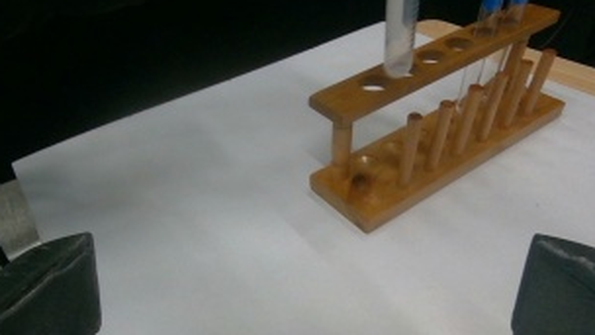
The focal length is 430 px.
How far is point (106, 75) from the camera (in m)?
1.158
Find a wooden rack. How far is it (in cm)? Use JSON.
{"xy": [378, 179], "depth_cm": 32.8}
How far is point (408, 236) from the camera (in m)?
0.305
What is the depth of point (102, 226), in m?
0.345
